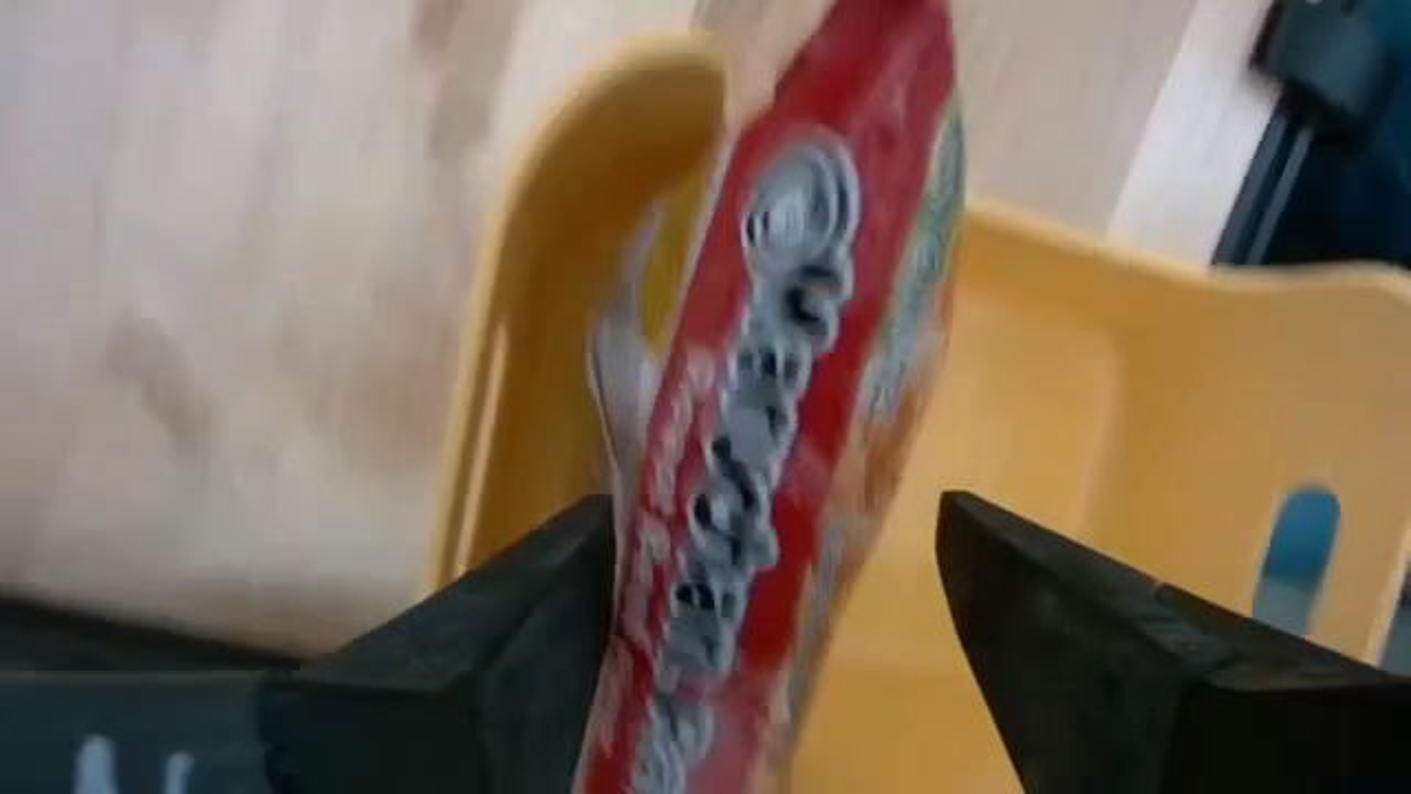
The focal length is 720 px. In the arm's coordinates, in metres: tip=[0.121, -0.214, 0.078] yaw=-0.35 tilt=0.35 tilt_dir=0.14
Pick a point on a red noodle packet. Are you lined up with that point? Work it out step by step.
Red noodle packet: pixel (770, 417)
Spot straight below the gripper: (776, 528)
Offset right in the image ~ -0.013 m
Offset up in the image ~ 0.023 m
Image right, in the arm's axes = (cos(yaw), sin(yaw)) = (cos(-0.35), sin(-0.35)) = (0.939, -0.343)
Image up, in the arm's axes = (-sin(yaw), cos(yaw)) = (0.343, 0.939)
Move = offset right * image right + offset up * image up = -0.013 * (0.939, -0.343) + 0.023 * (0.343, 0.939) = (-0.004, 0.026) m
New position = tip + move = (0.121, -0.214) + (-0.004, 0.026) = (0.117, -0.188) m
Distance to move = sqrt((-0.004)**2 + 0.026**2) = 0.026 m
Lined up (within 0.02 m)? 0.026 >= 0.02, so no
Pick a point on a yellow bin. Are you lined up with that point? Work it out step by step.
Yellow bin: pixel (1147, 376)
Spot straight below the gripper: (776, 528)
Offset right in the image ~ 0.140 m
Offset up in the image ~ 0.008 m
Image right, in the arm's axes = (cos(yaw), sin(yaw)) = (cos(-0.35), sin(-0.35)) = (0.939, -0.343)
Image up, in the arm's axes = (-sin(yaw), cos(yaw)) = (0.343, 0.939)
Move = offset right * image right + offset up * image up = 0.140 * (0.939, -0.343) + 0.008 * (0.343, 0.939) = (0.134, -0.041) m
New position = tip + move = (0.121, -0.214) + (0.134, -0.041) = (0.255, -0.255) m
Distance to move = sqrt(0.134**2 + (-0.041)**2) = 0.140 m
Lined up (within 0.02 m)? 0.140 >= 0.02, so no
